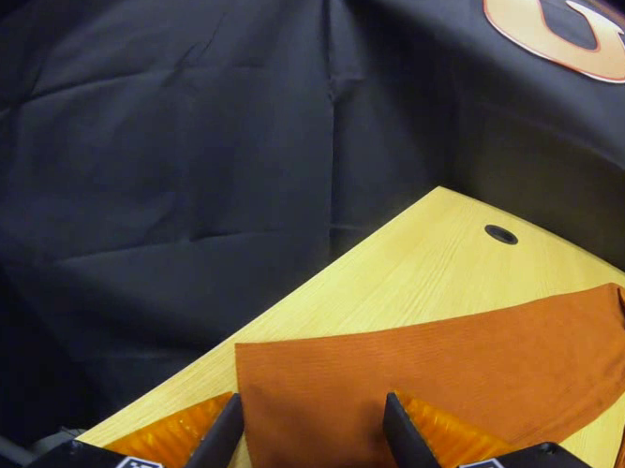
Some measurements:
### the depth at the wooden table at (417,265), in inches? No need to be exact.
10

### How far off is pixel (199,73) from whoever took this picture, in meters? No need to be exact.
0.39

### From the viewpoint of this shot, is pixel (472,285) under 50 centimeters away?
Yes.

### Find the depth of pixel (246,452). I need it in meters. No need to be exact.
0.10

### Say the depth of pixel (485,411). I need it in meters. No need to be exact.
0.12

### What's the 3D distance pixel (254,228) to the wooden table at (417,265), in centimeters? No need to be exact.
32

